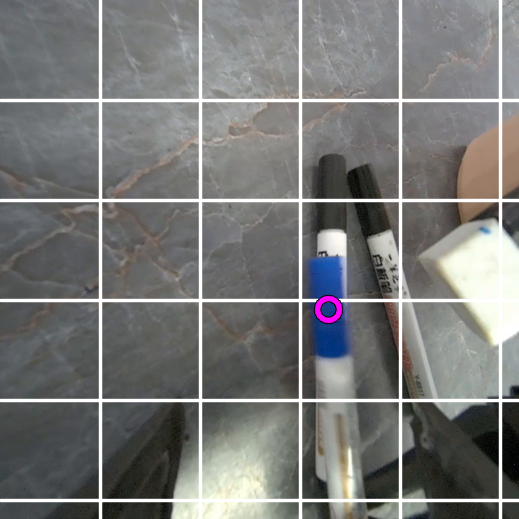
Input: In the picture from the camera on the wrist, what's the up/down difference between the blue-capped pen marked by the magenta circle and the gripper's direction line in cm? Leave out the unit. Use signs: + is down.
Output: -1.3
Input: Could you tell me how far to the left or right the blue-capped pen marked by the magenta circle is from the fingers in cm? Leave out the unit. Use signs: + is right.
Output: 1.8
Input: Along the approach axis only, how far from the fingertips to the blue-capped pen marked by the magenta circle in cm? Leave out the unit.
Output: 4.0
